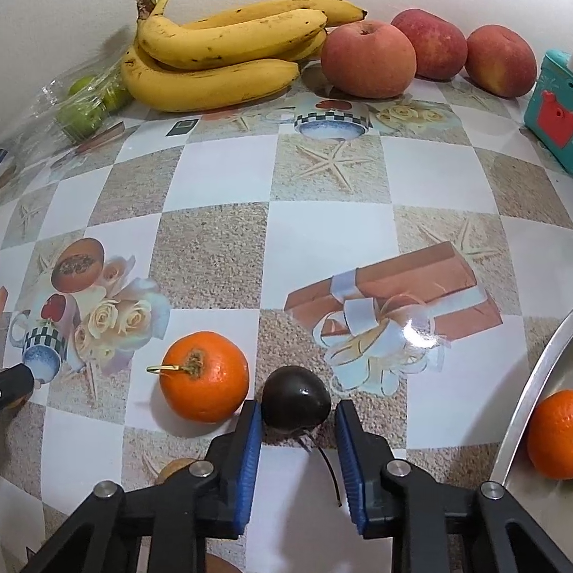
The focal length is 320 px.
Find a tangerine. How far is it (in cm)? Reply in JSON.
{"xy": [203, 379], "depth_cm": 10.8}
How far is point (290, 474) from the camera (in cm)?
12.1
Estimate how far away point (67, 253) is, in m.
0.17
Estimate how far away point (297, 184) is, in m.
0.16
